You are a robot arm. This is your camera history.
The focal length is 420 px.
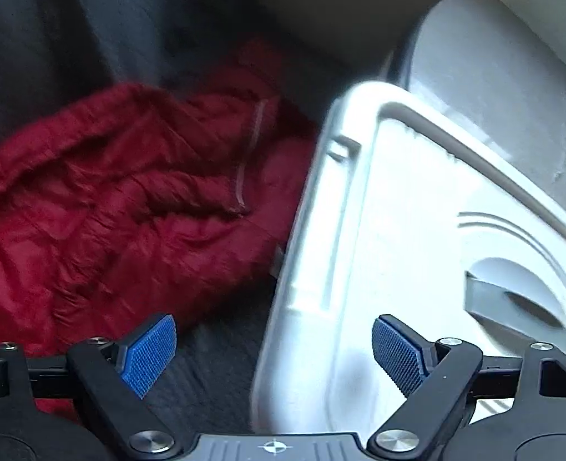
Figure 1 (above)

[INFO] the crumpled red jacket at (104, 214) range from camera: 36.9 centimeters.
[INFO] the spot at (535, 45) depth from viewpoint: 51.3 centimeters.
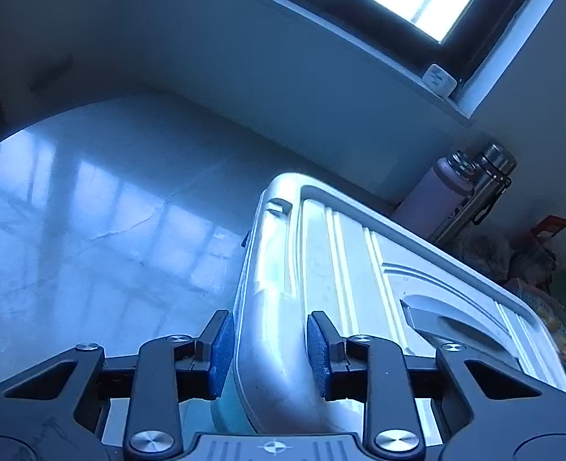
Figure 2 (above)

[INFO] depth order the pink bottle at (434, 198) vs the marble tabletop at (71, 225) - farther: The pink bottle.
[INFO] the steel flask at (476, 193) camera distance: 72.3 centimeters.
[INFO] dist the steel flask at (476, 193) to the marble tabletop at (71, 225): 67.4 centimeters.
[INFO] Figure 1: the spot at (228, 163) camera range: 46.9 centimeters.
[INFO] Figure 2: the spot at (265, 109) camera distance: 74.7 centimeters.
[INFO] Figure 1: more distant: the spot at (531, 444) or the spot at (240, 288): The spot at (240, 288).
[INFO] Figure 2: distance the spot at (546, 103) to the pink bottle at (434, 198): 30.4 centimeters.
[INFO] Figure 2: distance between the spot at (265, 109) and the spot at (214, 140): 12.8 centimeters.
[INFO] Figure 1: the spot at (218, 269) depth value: 42.2 centimeters.
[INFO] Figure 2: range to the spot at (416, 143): 75.1 centimeters.
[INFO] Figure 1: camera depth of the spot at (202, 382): 41.6 centimeters.
